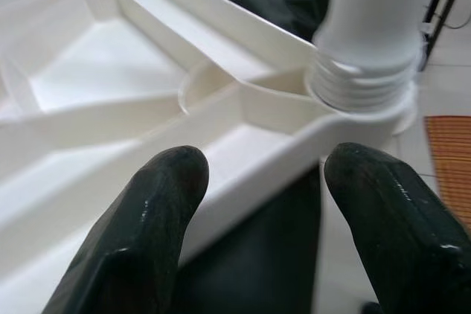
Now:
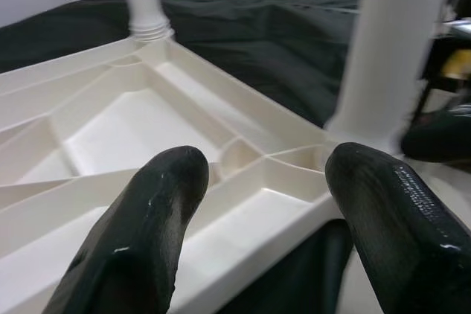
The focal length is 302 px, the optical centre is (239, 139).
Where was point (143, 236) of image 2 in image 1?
on the gripper
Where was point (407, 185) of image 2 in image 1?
on the gripper
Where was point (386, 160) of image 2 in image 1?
on the gripper
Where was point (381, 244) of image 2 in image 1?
on the gripper
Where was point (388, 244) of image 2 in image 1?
on the gripper
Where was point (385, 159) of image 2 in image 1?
on the gripper
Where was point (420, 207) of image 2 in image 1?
on the gripper
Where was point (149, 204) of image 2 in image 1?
on the gripper
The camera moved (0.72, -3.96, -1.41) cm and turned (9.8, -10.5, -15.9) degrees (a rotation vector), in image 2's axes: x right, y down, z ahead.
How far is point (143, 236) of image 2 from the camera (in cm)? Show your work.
Same point in image 1: it moves with the camera, so can't triangulate
Estimated depth ~ 5.9 cm
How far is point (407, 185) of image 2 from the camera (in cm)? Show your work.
Same point in image 1: it moves with the camera, so can't triangulate
Estimated depth ~ 6.5 cm
